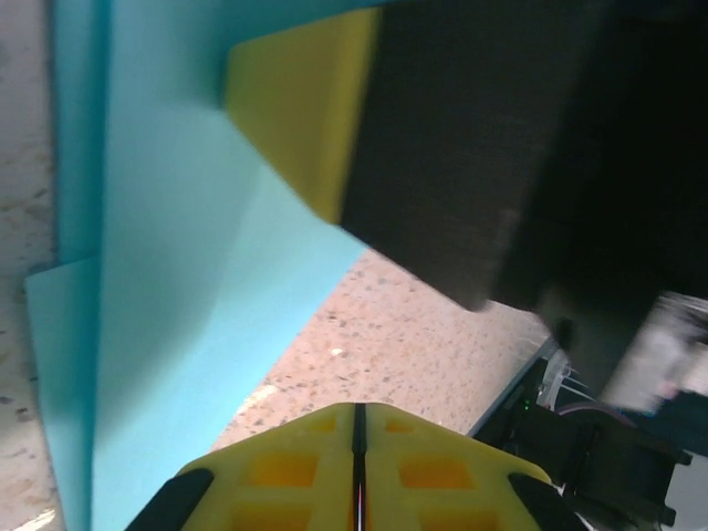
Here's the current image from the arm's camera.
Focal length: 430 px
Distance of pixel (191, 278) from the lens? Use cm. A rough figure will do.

Depth: 10 centimeters.

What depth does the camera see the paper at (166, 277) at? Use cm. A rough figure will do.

It's about 10 centimeters away.

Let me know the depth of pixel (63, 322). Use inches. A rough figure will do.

It's about 3 inches away.

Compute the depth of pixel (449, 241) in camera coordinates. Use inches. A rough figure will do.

About 3 inches from the camera.

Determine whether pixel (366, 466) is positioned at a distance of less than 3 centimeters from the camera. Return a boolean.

false

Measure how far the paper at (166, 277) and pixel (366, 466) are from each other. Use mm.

It comes to 62 millimeters.

